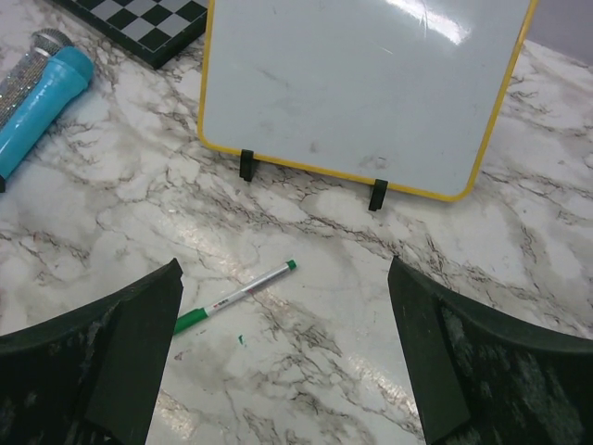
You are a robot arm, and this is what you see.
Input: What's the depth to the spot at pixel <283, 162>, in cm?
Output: 39.6 centimetres
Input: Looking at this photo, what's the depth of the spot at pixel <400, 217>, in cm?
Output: 39.5 centimetres
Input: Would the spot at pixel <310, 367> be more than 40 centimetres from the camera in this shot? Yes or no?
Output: no
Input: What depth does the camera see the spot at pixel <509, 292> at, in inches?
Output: 14.0 inches
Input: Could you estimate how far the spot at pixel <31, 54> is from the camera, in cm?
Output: 46.4 centimetres
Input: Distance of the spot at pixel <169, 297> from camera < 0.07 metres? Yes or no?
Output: no
